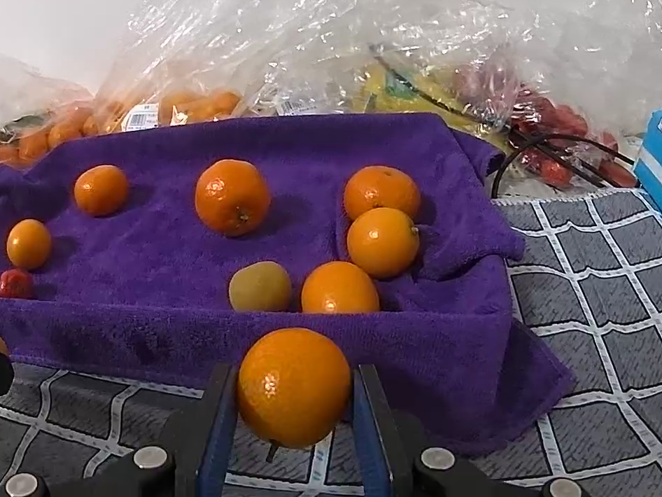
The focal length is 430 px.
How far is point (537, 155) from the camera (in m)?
0.277
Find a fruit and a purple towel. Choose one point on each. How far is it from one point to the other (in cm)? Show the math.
Fruit: at (294, 377), depth ≈ 10.6 cm
Purple towel: at (131, 288), depth ≈ 22.6 cm
Offset across the image ≈ 9.1 cm
Depth offset = 22.6 - 10.6 = 12.0 cm
Distance = sqrt(offset across the image^2 + depth offset^2) = sqrt(9.1^2 + 12.0^2) = 15.1 cm
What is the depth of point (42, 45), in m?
0.430
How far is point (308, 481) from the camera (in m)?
0.136
